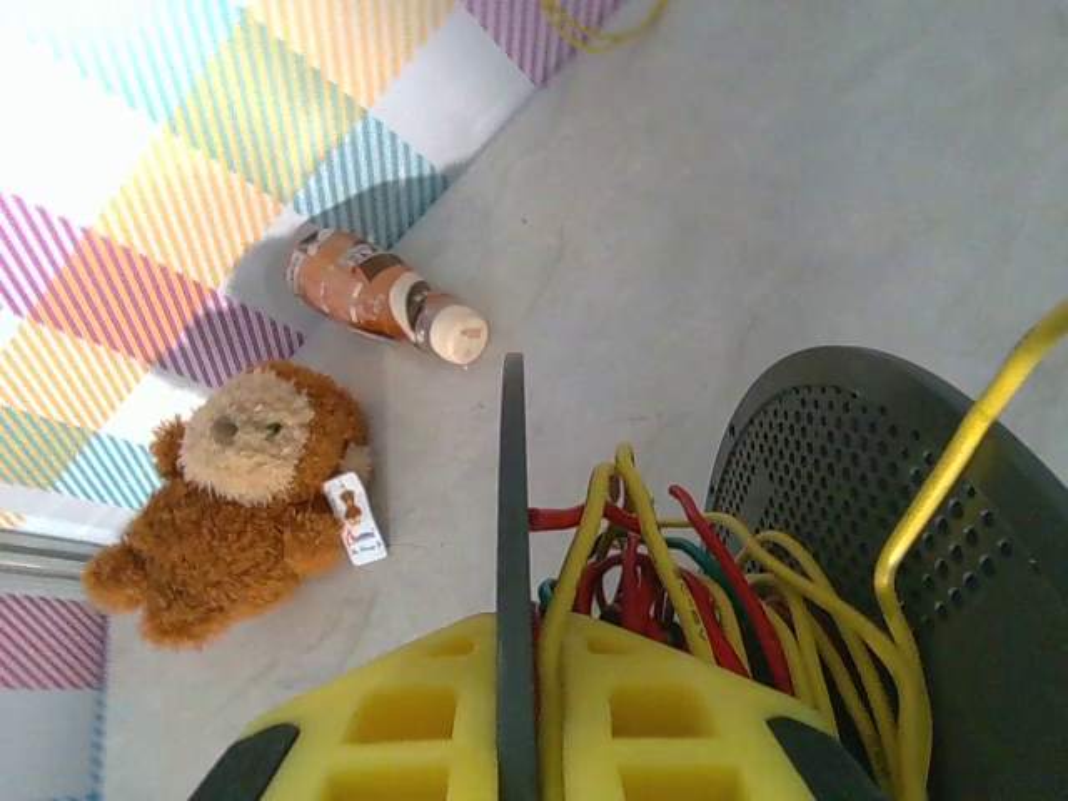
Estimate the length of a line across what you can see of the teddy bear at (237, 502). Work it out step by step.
True size: about 19.0 cm
Edges: (92, 602), (363, 417)
Size in pixels = sqrt((363 - 92)^2 + (602 - 417)^2) = 328 px
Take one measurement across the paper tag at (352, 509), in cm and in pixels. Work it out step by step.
True size: about 5.4 cm
Edges: (340, 476), (371, 561)
Size in pixels = sqrt((371 - 340)^2 + (561 - 476)^2) = 90 px
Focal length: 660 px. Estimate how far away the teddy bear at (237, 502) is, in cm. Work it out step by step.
Distance from the camera = focal length * true size / size in pixels = 660 * 19.0 / 328 = 38.2 cm
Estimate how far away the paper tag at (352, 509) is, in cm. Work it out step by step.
Distance from the camera = focal length * true size / size in pixels = 660 * 5.4 / 90 = 39.6 cm
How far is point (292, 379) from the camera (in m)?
0.396
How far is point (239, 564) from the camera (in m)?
0.382
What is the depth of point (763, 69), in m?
0.334
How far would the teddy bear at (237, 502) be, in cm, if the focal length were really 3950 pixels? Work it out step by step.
Distance from the camera = focal length * true size / size in pixels = 3950 * 19.0 / 328 = 228.8 cm
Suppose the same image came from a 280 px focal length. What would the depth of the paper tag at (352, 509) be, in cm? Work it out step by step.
Distance from the camera = focal length * true size / size in pixels = 280 * 5.4 / 90 = 16.8 cm
